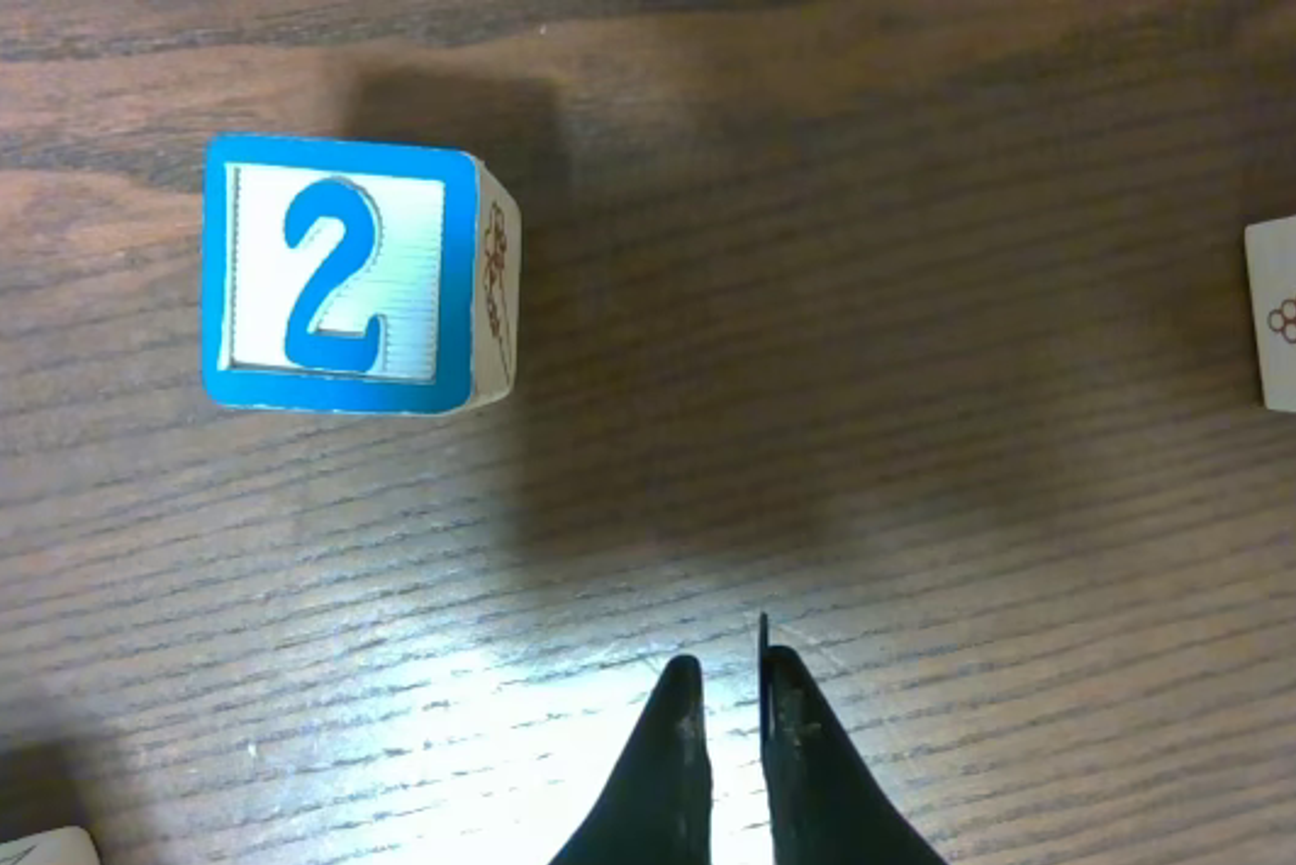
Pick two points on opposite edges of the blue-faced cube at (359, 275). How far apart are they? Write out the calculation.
Physical size ~ 2.9 cm
Endpoints: (354, 413), (365, 145)
Size in pixels = sqrt((365 - 354)**2 + (413 - 145)**2) = 268 px
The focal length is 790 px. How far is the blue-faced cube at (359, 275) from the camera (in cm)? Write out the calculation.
Distance from the camera = focal length * physical size / size in pixels = 790 * 2.9 / 268 = 8.5 cm
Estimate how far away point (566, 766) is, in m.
0.12
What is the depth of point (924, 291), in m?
0.12
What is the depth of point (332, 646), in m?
0.12
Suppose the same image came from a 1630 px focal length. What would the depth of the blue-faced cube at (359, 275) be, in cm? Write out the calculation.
Distance from the camera = focal length * physical size / size in pixels = 1630 * 2.9 / 268 = 17.6 cm
